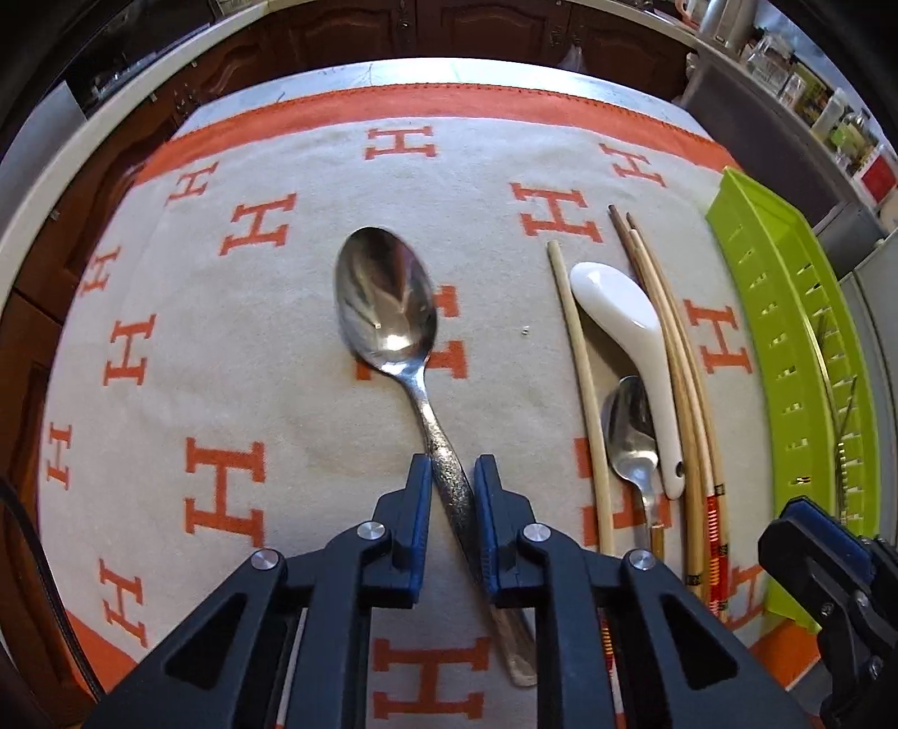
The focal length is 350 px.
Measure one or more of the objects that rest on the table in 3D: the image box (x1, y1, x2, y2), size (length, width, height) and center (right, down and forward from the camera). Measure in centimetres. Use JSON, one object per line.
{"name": "white ceramic spoon", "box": [570, 262, 684, 499], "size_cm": [11.7, 3.1, 2.0], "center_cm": [8.8, 0.2, 13.7]}

